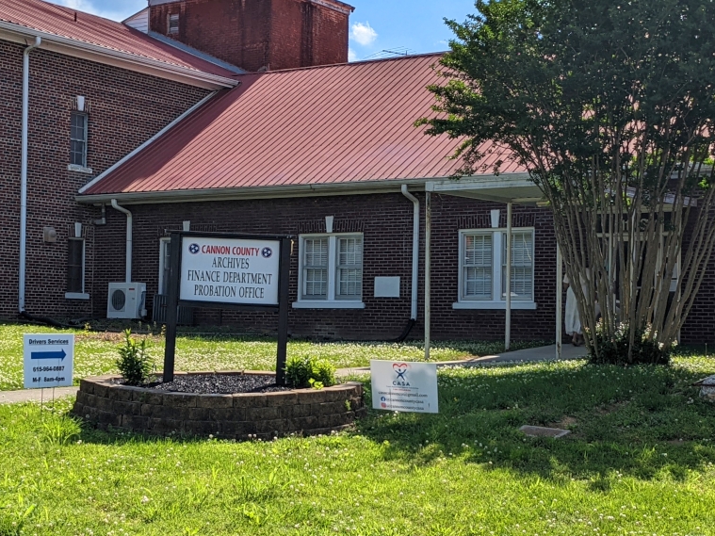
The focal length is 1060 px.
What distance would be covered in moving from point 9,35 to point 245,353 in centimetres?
1183

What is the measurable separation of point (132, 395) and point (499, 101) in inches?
255

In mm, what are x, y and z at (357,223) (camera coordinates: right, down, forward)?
(0, -961, 23063)

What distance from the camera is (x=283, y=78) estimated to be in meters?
30.1

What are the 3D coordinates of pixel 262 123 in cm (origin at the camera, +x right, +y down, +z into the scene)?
(-245, -372, 2739)

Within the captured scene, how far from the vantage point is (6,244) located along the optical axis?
25.2 m

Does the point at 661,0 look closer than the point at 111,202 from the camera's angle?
Yes

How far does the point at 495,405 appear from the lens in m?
10.5

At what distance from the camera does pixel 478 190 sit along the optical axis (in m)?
16.1

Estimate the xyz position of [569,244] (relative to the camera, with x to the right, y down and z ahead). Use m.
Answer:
(2.85, -0.32, 14.29)

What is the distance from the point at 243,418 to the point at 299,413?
1.67 feet

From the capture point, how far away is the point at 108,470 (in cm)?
771

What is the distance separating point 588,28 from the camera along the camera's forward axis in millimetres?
13272

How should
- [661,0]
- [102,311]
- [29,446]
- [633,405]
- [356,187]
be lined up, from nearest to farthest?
1. [29,446]
2. [633,405]
3. [661,0]
4. [356,187]
5. [102,311]

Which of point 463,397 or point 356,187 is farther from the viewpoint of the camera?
point 356,187

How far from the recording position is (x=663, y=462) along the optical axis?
26.6 feet

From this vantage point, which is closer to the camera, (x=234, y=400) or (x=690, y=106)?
(x=234, y=400)

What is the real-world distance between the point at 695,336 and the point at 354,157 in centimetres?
830

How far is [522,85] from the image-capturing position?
1367 cm

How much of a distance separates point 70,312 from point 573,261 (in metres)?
16.0

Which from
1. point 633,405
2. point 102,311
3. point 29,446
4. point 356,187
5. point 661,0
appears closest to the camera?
point 29,446

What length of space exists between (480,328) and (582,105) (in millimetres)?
8979

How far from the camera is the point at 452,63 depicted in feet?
47.8
